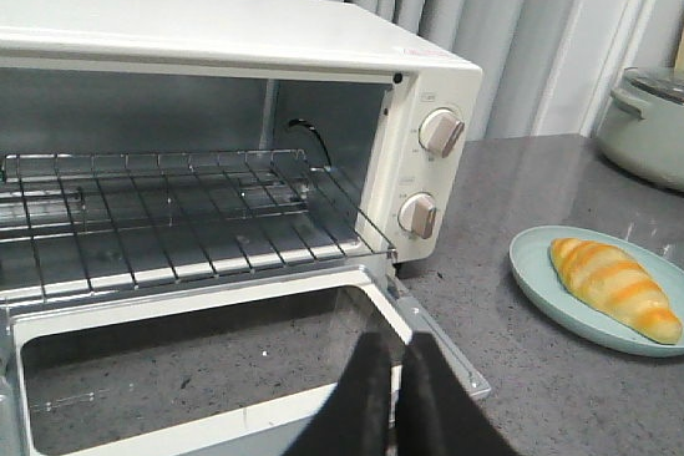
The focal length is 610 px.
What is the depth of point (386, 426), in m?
0.08
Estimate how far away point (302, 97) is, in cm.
57.0
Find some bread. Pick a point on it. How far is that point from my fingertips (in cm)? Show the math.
Where the fingertips would meet: pixel (397, 377), depth ≈ 11.6 cm
Bread: pixel (596, 272), depth ≈ 57.7 cm
Forward = object depth − fingertip depth = 57.7 − 11.6 = 46.1 cm
Right of the fingertips ≈ 18.4 cm
Down from the fingertips ≈ 3.2 cm
Distance = √(forward² + right² + down²) = √(46.1² + 18.4² + 3.2²) = 49.7 cm
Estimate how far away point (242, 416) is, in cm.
33.3
